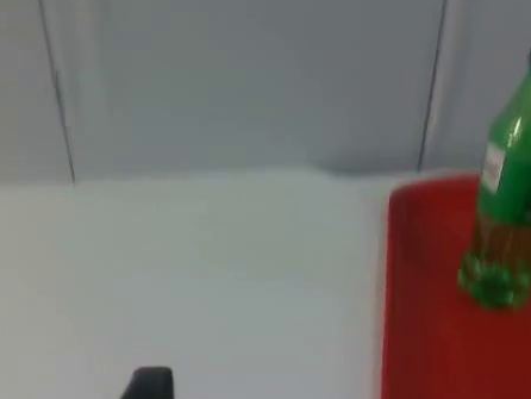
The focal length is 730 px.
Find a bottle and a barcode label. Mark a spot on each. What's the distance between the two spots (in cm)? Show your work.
Bottle: at (526, 163), depth ≈ 53.1 cm
Barcode label: at (494, 155), depth ≈ 55.3 cm
Gap across the image ≈ 1.6 cm
Depth gap = 55.3 − 53.1 = 2.2 cm
Straight-line distance = √(gap across the image² + depth gap²) = √(1.6² + 2.2²) = 2.7 cm
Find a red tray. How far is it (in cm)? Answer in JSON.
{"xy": [476, 380], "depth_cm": 55.5}
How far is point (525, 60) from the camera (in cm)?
76.3
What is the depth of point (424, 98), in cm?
78.1
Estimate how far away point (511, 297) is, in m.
0.609
